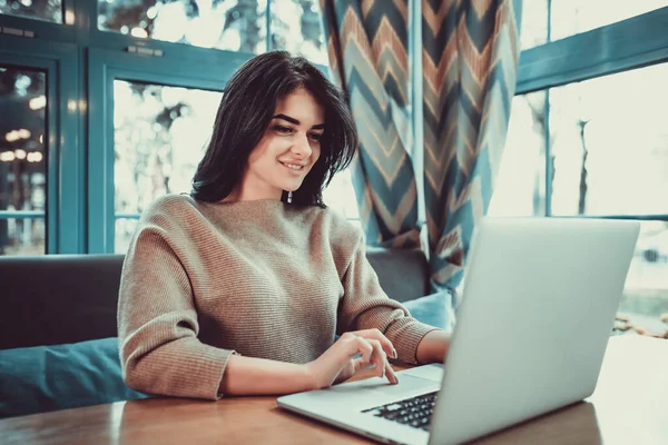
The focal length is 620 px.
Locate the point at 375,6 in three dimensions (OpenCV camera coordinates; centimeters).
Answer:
(15, -79, 226)

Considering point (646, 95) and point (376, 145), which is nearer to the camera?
point (646, 95)

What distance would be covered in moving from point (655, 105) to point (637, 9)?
0.29 m

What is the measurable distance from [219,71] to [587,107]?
126 centimetres

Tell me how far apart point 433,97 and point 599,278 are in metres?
1.62

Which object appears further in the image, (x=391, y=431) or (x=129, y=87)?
(x=129, y=87)

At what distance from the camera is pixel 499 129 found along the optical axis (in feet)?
6.90

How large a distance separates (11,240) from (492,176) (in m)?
1.57

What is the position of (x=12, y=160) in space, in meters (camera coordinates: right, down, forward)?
(-0.99, -0.19, 1.91)

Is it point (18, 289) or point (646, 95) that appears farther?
point (646, 95)

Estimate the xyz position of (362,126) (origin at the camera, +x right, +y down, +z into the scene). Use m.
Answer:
(0.10, -0.35, 2.24)

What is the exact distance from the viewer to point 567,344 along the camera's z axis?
0.76 metres

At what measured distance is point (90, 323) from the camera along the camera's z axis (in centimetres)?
148

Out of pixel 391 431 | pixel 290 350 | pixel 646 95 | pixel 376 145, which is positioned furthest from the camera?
pixel 376 145

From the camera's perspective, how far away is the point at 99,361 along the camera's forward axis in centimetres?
132

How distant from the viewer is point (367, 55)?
2.26m

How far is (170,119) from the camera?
219 cm

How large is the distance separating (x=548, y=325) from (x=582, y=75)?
4.99 ft

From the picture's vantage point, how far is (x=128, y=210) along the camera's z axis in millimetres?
2111

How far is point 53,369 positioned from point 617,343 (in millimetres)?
1198

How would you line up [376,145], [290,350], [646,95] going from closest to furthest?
[290,350] < [646,95] < [376,145]

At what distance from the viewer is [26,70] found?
6.25ft

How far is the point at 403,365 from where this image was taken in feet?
3.86
